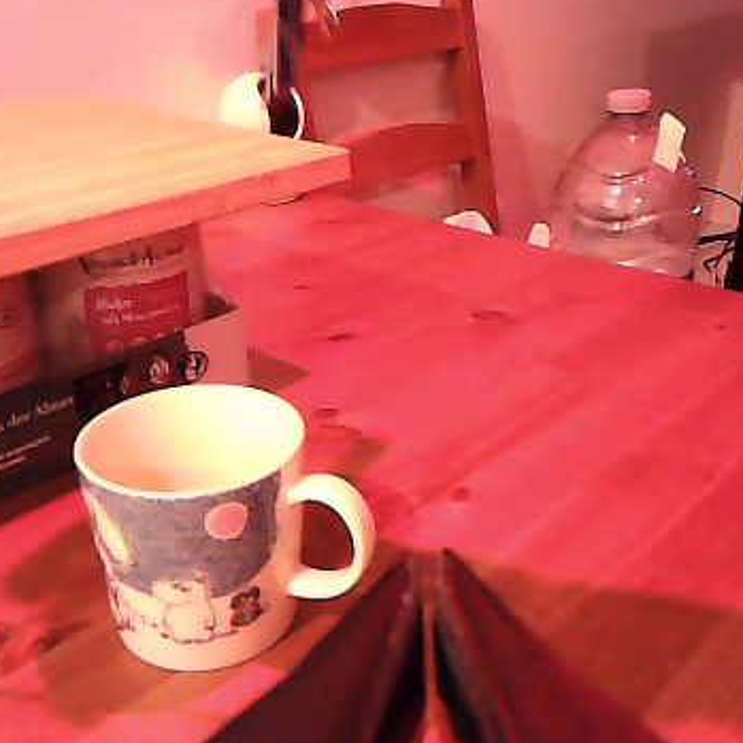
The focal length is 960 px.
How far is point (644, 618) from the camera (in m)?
0.39
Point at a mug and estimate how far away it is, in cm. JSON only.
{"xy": [216, 541], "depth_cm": 33.7}
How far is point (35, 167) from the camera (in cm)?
49.5
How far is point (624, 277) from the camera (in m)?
0.76
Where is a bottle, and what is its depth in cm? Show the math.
Pixel: (626, 211)
Opposite edges: (567, 166), (699, 188)
Size in the image = √((699 − 567)² + (188 − 166)²) = 134 px
True size ≈ 14.8 cm
Distance = focal length × true size / size in the image = 960 × 14.8 / 134 = 106.0 cm
